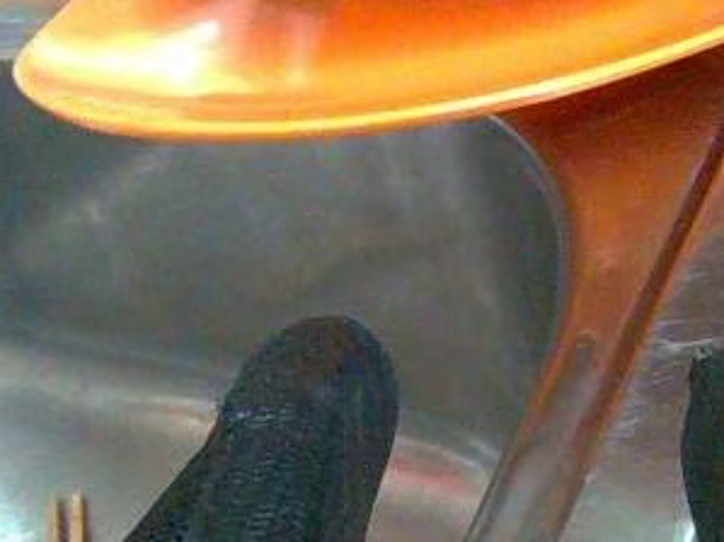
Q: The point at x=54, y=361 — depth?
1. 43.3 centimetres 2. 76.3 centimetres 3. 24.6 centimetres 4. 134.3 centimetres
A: 1
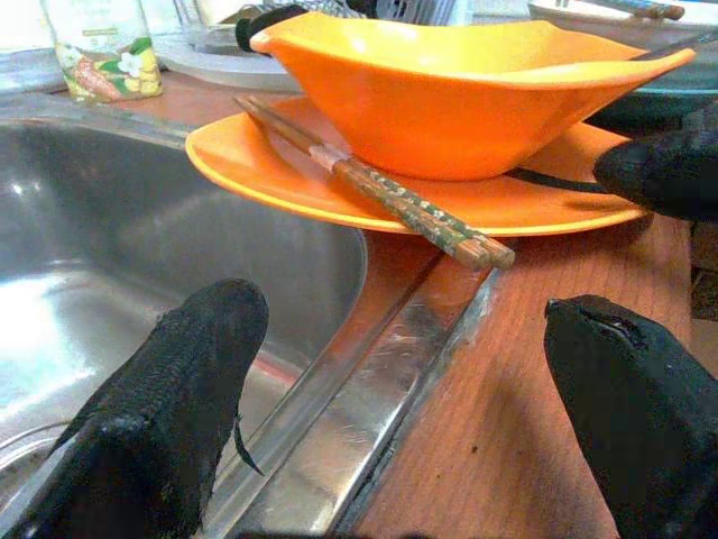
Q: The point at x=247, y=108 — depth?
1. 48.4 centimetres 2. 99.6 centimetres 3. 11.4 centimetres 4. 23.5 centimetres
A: 4
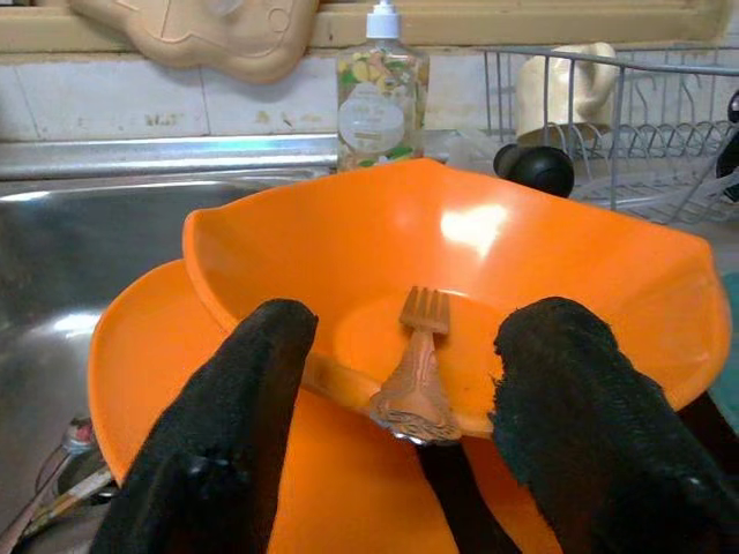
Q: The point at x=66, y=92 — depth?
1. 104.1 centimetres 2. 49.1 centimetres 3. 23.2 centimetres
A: 2
